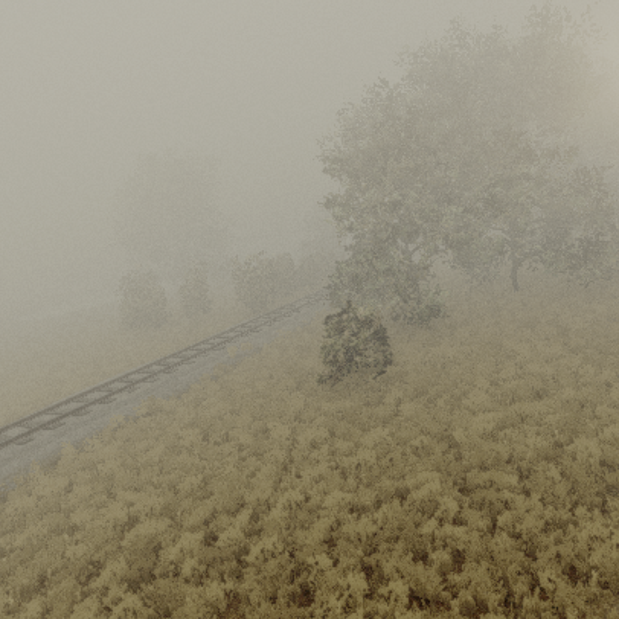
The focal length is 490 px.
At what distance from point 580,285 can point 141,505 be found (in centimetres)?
2401

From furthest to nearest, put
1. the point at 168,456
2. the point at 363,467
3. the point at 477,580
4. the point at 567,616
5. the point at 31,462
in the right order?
the point at 31,462
the point at 168,456
the point at 363,467
the point at 477,580
the point at 567,616

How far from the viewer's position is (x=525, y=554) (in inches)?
356

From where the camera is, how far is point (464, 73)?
2383cm

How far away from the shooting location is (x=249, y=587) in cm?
939

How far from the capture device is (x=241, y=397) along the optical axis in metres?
19.7

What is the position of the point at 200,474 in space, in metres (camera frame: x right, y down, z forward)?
(-2.61, 4.04, 13.49)

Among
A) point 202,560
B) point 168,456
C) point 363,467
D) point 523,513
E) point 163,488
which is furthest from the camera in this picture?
point 168,456

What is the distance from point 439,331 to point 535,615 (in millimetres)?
15904

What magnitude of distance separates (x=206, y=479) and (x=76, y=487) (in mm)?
3699

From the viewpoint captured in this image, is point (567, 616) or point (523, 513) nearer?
point (567, 616)

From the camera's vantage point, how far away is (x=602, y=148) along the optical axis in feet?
107

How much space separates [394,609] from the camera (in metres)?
8.28

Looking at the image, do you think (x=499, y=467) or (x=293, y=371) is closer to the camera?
(x=499, y=467)

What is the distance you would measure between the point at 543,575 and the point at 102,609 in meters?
7.59

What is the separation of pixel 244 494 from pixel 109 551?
289 centimetres

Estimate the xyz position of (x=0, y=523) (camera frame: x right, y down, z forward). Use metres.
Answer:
(-7.24, 4.98, 13.75)

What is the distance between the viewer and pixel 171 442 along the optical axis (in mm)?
16752

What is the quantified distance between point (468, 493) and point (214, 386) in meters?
12.5

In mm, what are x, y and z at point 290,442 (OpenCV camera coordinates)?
(-426, 3727, 14905)

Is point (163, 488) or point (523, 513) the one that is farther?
point (163, 488)
